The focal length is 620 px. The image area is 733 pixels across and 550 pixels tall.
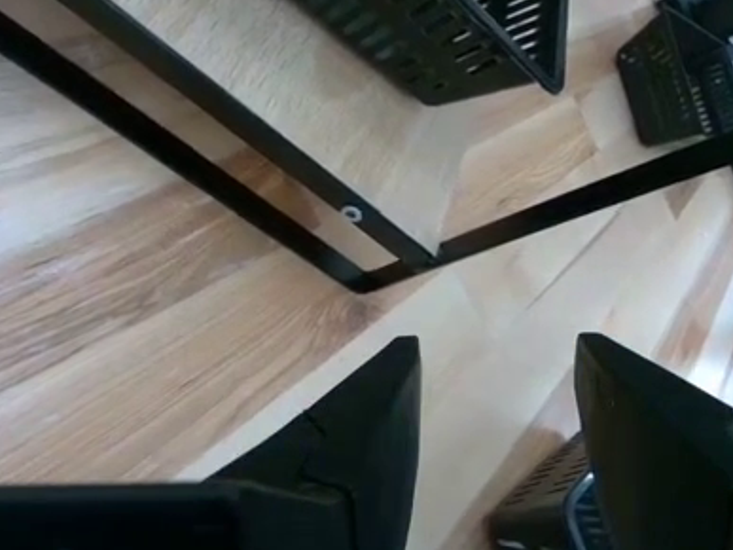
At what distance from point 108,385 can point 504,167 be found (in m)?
0.236

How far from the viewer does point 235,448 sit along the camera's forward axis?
200 mm

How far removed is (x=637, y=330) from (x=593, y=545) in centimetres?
21.4

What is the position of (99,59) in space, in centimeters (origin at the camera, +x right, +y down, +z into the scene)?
(-8.4, -6.8, 20.3)

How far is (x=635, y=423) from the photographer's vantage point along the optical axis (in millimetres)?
77

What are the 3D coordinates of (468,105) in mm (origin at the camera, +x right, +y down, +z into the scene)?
(43, -72, 254)

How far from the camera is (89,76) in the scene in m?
0.200

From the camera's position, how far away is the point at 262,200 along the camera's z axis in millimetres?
230

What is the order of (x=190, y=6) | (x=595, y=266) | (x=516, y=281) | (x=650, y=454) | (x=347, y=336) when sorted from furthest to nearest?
(x=595, y=266) > (x=516, y=281) > (x=347, y=336) > (x=190, y=6) > (x=650, y=454)

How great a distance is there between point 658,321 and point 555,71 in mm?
281

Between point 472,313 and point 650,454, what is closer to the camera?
point 650,454

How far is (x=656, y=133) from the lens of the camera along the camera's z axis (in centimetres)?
48.1

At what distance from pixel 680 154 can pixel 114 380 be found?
0.547ft

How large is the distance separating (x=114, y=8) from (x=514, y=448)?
0.771ft

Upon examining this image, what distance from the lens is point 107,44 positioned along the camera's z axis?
0.674 feet

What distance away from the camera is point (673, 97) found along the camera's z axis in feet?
1.541

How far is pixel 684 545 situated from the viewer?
65mm

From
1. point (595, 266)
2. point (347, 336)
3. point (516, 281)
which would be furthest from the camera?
point (595, 266)

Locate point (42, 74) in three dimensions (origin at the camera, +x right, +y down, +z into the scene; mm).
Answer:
(-95, -59, 191)

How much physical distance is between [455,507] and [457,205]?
0.140m

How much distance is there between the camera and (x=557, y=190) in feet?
1.219

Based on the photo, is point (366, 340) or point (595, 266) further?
point (595, 266)

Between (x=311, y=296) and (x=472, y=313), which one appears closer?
(x=311, y=296)
